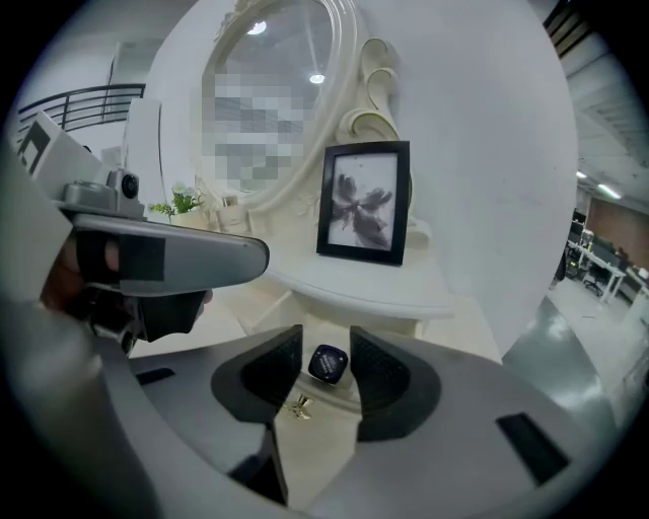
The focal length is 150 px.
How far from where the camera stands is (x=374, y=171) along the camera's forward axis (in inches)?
6.86

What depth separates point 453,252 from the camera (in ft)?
0.687

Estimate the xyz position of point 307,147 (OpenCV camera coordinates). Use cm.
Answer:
(-3.0, -17.1, 21.2)

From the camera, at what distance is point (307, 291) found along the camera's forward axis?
15.4 cm

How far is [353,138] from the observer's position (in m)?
0.188

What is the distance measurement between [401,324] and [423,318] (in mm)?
28

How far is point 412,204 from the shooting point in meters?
0.198

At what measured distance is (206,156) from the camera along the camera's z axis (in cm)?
34.9

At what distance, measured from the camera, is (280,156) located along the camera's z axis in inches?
10.86

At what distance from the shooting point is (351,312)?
0.159 meters

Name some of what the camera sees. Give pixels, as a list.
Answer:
- dark compact (328,363)

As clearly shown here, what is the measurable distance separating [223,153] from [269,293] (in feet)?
1.381

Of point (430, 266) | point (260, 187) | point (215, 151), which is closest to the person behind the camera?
point (430, 266)

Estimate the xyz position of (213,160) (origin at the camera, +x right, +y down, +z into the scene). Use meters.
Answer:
(-0.347, -0.291, 0.361)

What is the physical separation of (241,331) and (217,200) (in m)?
0.369

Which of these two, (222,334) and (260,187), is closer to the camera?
(222,334)

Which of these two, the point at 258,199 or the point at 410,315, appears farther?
the point at 258,199

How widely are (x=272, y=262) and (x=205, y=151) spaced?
46.5 centimetres
